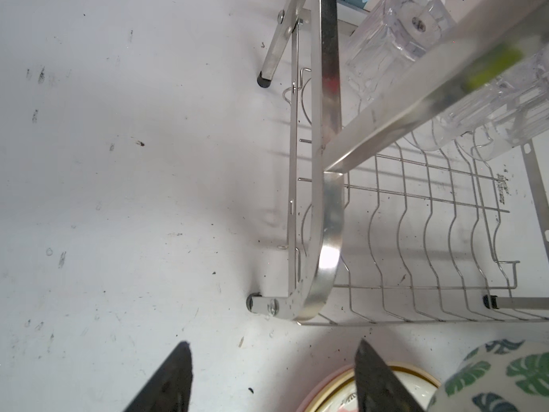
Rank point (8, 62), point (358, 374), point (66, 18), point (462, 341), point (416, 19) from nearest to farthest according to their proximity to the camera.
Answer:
1. point (358, 374)
2. point (416, 19)
3. point (8, 62)
4. point (66, 18)
5. point (462, 341)

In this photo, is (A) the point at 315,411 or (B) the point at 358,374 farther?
(A) the point at 315,411

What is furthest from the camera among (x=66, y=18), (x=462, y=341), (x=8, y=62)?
(x=462, y=341)

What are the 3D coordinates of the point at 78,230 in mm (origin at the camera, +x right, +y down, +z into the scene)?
(-160, 19, 217)

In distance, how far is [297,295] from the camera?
0.454 feet

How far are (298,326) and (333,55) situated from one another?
8.53 inches

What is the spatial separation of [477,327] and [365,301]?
0.162 metres

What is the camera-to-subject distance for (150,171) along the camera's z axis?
0.807 ft

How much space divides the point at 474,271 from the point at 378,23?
31.1 cm

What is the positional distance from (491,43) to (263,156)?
235mm

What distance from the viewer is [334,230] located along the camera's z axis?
0.404 feet

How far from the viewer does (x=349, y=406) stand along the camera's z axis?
226mm

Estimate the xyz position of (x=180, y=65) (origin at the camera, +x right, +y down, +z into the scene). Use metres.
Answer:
(-0.100, -0.139, 0.280)

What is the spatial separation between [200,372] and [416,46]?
0.961 ft

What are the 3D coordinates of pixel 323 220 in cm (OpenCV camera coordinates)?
(2.2, 0.6, 12.2)

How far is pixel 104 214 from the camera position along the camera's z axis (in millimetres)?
226

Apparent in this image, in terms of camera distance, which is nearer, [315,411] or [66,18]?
[315,411]

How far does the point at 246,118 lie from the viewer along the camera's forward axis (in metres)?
0.292

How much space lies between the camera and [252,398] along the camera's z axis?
9.15 inches

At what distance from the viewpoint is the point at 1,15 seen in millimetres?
234

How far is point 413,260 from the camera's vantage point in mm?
321

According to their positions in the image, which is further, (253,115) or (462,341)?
(462,341)

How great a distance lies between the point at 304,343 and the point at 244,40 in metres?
0.317
